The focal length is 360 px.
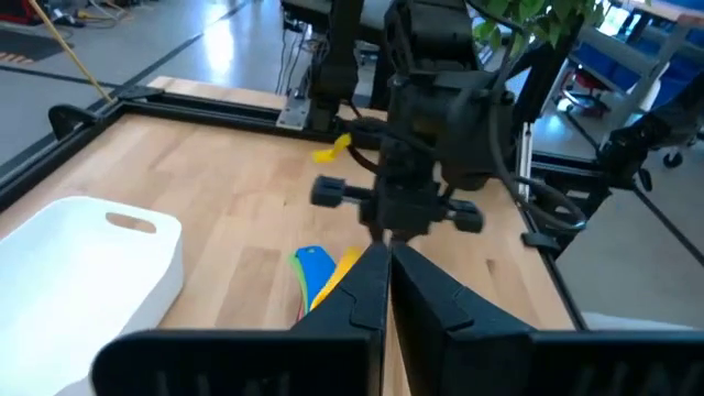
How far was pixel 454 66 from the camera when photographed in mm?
302

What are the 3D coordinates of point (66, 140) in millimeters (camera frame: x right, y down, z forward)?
(-450, -95, 549)

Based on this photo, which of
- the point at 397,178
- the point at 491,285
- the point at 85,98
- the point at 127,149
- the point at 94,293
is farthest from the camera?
the point at 85,98

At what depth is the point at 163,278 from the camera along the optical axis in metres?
0.344

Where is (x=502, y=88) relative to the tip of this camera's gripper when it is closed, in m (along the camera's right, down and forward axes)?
(0.090, -0.096, 0.132)

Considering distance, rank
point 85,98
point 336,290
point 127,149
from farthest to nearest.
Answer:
point 85,98, point 127,149, point 336,290

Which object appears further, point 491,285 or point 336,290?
point 491,285

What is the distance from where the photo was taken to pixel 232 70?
2.957 metres

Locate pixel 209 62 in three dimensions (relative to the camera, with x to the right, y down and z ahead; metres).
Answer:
(-1.246, -1.191, 3.027)

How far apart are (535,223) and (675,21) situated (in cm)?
286.3

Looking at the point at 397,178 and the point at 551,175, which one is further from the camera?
the point at 551,175

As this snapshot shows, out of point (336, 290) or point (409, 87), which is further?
point (409, 87)

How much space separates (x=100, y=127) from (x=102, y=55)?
294.0cm

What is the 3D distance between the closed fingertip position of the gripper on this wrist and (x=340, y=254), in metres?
0.369

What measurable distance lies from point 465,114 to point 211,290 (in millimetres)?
328

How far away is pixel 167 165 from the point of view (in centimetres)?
56.4

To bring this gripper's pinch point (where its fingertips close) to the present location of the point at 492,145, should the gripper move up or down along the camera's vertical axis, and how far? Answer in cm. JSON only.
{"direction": "up", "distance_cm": 5.7}

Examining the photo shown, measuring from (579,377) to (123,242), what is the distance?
0.460 meters

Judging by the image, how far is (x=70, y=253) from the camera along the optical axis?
388mm

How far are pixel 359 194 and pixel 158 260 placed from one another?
0.782 ft

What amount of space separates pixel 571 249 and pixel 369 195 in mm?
1828

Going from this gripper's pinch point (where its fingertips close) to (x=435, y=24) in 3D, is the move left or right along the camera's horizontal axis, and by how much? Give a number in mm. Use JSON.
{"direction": "right", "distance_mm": 56}

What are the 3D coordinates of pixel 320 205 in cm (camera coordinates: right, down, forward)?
(-3.5, 0.4, 36.2)

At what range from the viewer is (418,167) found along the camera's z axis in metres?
0.310

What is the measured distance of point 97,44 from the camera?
2986mm

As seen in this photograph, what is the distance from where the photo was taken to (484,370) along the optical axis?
0.152 ft

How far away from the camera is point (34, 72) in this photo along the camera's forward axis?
2.496 metres
